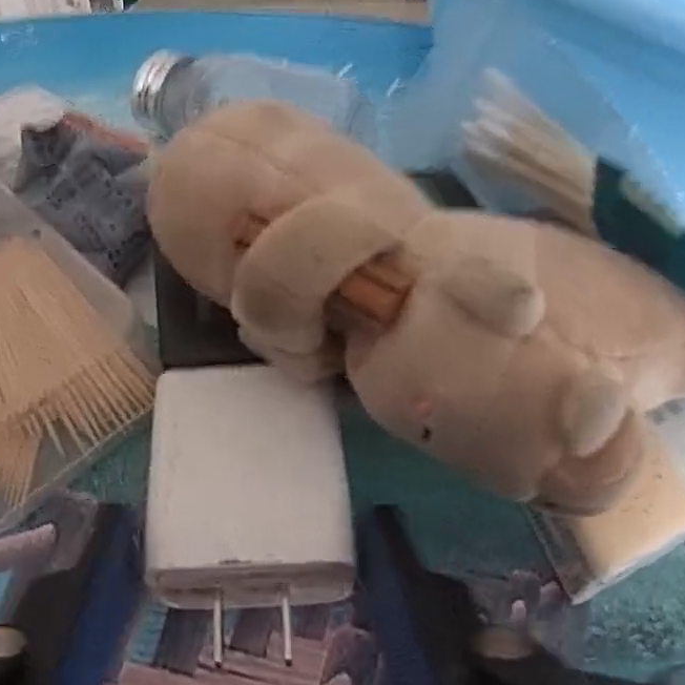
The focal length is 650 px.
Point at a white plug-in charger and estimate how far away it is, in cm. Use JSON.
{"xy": [246, 513], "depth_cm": 11.1}
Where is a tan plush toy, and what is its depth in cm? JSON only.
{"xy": [515, 347], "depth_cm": 8.8}
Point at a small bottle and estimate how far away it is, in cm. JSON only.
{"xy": [177, 90], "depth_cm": 20.3}
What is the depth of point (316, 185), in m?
0.107
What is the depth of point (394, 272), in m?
0.098
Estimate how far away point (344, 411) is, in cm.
15.3
